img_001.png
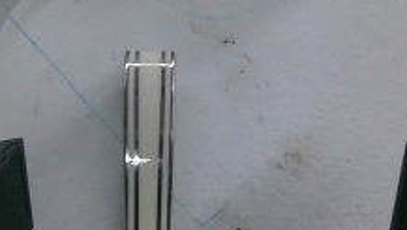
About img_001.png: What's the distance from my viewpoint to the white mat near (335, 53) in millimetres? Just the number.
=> 174
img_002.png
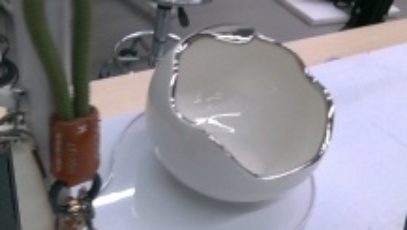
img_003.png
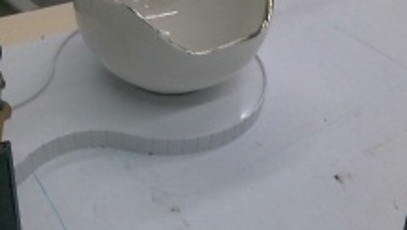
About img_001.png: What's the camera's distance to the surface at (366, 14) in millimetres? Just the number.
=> 183
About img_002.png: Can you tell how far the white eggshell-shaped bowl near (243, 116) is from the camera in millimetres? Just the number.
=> 345
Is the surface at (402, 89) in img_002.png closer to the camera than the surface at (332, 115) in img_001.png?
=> No.
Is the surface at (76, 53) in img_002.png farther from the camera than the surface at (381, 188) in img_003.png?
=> No.
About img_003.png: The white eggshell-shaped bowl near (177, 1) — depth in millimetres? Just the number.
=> 329
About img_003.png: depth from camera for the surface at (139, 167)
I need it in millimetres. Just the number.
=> 260
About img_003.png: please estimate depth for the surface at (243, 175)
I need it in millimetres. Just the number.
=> 268
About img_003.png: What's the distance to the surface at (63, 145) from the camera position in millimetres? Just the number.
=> 255
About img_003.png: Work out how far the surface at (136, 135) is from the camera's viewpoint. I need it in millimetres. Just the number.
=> 262
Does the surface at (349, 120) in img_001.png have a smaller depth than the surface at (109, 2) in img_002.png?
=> Yes.
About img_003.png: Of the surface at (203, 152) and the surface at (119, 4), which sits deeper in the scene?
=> surface at (203, 152)
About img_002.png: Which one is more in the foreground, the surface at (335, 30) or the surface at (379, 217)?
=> surface at (379, 217)
